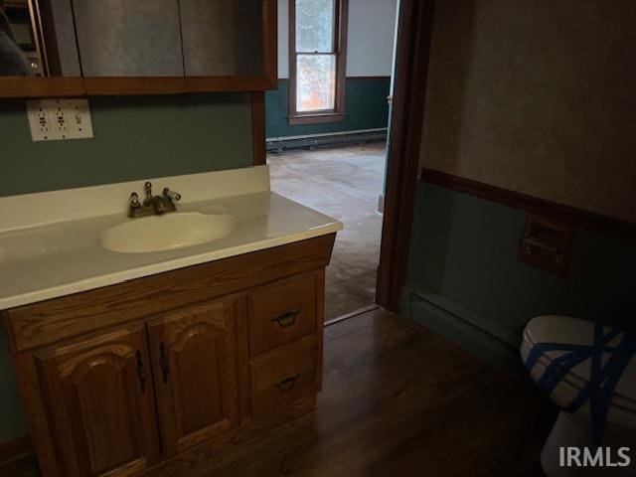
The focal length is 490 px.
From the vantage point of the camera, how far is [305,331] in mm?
1692

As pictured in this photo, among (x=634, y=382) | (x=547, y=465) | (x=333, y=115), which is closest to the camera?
(x=634, y=382)

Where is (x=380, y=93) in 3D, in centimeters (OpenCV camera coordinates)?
(96, -224, 760)

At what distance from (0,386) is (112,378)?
51 cm

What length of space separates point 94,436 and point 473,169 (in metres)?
1.72

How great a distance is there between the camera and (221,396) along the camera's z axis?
157 cm

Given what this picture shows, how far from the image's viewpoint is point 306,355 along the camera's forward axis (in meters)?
1.73

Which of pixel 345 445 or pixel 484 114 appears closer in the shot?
pixel 345 445

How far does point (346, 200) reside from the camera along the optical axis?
186 inches

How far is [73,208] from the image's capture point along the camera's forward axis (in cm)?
154

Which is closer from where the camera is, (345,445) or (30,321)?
(30,321)

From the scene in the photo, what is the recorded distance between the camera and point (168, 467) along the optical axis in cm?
159

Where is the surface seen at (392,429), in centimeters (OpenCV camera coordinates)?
(27, 70, 180)

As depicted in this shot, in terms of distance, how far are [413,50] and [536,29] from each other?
0.53 meters

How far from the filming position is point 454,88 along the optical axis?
6.98 feet

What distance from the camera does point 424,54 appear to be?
7.08ft

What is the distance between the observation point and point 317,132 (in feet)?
23.5

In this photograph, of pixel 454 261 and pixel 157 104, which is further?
pixel 454 261

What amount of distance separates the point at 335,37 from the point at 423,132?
5.03 meters

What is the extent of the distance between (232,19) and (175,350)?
3.51 ft

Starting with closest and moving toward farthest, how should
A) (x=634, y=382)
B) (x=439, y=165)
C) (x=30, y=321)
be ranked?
(x=30, y=321)
(x=634, y=382)
(x=439, y=165)

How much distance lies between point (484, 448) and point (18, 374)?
1.46 m

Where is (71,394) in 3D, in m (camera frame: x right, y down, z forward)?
(-0.64, 0.40, 1.27)
